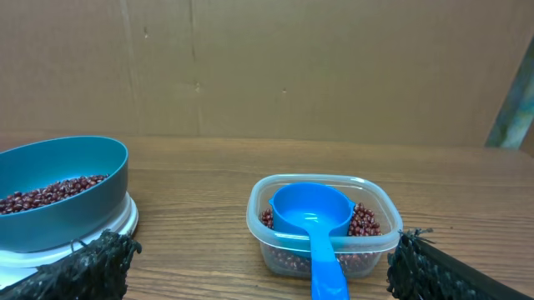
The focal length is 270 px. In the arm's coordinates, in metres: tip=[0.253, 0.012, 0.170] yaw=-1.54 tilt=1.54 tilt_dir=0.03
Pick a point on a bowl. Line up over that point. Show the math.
Bowl: at (43, 162)
Going straight down, the gripper lands: below the picture
Error right in the picture ≈ -0.292 m
Error up in the picture ≈ 0.236 m
Picture right, in the arm's axes = (cos(yaw), sin(yaw)) = (cos(-1.54), sin(-1.54)) = (0.031, -1.000)
Picture up, in the arm's axes = (-sin(yaw), cos(yaw)) = (1.000, 0.031)
Move = error right × picture right + error up × picture up = -0.292 × (0.031, -1.000) + 0.236 × (1.000, 0.031) = (0.227, 0.299) m
Target = tip + move = (0.253, 0.012) + (0.227, 0.299) = (0.480, 0.311) m
Length of the move = √(0.227² + 0.299²) = 0.375 m
Lined up before moving (within 0.02 m)? 0.375 ≥ 0.02, so no
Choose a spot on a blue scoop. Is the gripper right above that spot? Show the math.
Blue scoop: at (312, 207)
Going straight down, the gripper lands: below the picture
Error right in the picture ≈ 0.060 m
Error up in the picture ≈ 0.196 m
Picture right, in the arm's axes = (cos(yaw), sin(yaw)) = (cos(-1.54), sin(-1.54)) = (0.031, -1.000)
Picture up, in the arm's axes = (-sin(yaw), cos(yaw)) = (1.000, 0.031)
Move = error right × picture right + error up × picture up = 0.060 × (0.031, -1.000) + 0.196 × (1.000, 0.031) = (0.198, -0.054) m
Target = tip + move = (0.253, 0.012) + (0.198, -0.054) = (0.451, -0.042) m
Length of the move = √(0.198² + (-0.054)²) = 0.205 m
Lined up (within 0.02 m)? 0.205 ≥ 0.02, so no
